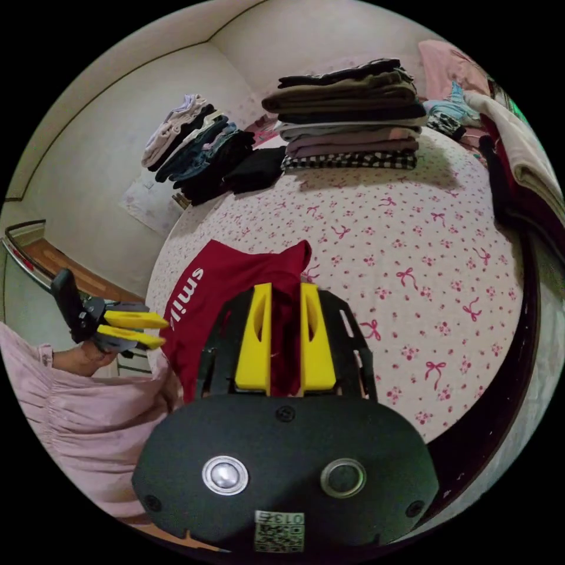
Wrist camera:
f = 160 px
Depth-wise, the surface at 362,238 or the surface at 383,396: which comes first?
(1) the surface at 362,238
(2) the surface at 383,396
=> (2) the surface at 383,396
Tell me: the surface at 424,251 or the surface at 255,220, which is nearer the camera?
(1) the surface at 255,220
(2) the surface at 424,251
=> (2) the surface at 424,251
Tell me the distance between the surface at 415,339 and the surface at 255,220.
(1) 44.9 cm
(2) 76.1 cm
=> (1) 44.9 cm
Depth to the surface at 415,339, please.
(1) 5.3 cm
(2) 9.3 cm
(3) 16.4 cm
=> (3) 16.4 cm
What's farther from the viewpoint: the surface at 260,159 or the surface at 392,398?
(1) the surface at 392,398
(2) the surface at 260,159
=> (2) the surface at 260,159
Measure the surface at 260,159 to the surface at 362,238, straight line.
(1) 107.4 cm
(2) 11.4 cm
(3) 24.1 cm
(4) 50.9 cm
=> (4) 50.9 cm
